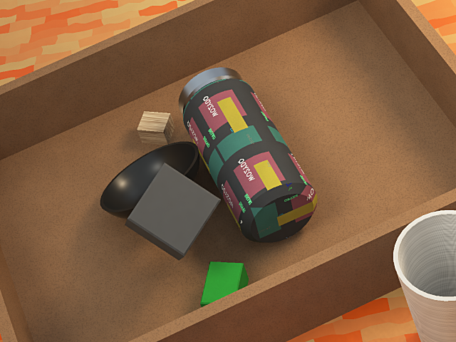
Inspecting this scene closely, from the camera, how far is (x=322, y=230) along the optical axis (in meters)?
0.90

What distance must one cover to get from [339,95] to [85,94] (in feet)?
0.73

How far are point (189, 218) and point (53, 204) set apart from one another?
0.18m

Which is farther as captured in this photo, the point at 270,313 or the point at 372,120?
the point at 372,120

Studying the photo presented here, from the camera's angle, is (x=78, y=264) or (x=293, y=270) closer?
(x=293, y=270)

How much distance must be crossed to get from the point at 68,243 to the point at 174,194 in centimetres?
14.9

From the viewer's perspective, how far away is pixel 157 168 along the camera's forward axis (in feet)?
3.17

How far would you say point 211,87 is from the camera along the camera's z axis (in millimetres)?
931

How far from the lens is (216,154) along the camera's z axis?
0.90m

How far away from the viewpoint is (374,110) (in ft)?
3.17

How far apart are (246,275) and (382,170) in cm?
14.5

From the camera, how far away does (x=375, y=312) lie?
85.2 centimetres

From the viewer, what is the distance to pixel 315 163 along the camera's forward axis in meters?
0.94

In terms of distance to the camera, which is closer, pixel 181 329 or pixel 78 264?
pixel 181 329

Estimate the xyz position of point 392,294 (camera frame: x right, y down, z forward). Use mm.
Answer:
(124, 93, 858)

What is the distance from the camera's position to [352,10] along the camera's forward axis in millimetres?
1044

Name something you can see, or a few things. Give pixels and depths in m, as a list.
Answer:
- jar [246, 156]: 0.880 m

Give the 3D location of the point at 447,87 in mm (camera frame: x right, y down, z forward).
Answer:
(175, -66, 914)
